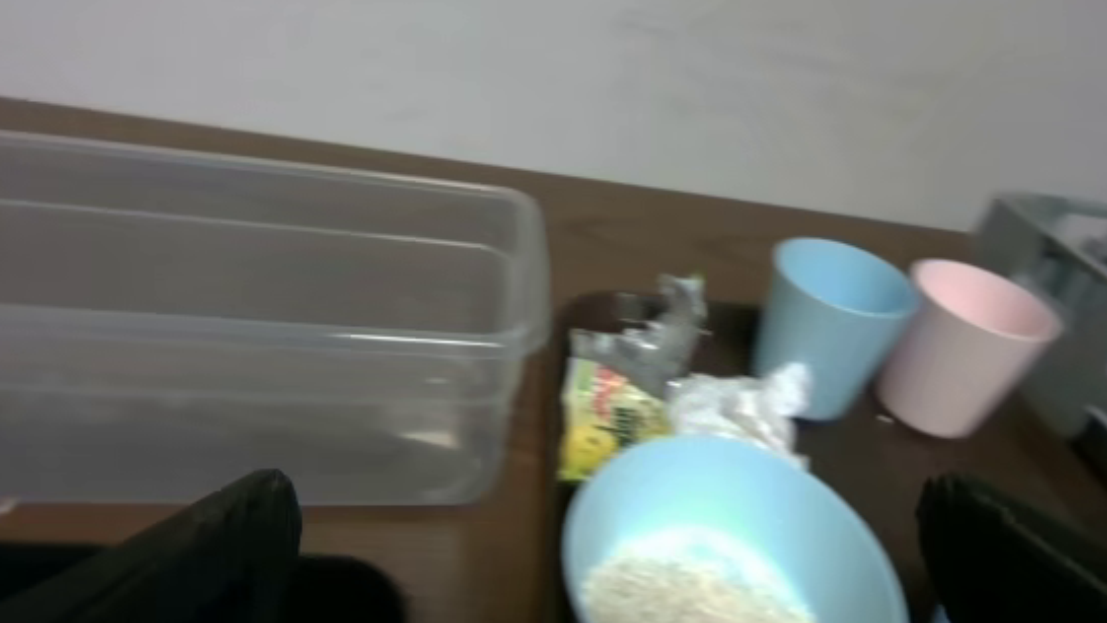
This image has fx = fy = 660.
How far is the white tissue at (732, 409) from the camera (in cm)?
33.8
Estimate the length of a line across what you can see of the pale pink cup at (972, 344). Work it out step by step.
Physical size ≈ 9.7 cm
Edges: (946, 434), (994, 275)
Size in pixels = √((994 - 946)² + (434 - 275)²) = 166 px
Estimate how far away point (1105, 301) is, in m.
0.385
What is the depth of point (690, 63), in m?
0.572
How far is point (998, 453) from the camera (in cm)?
38.1
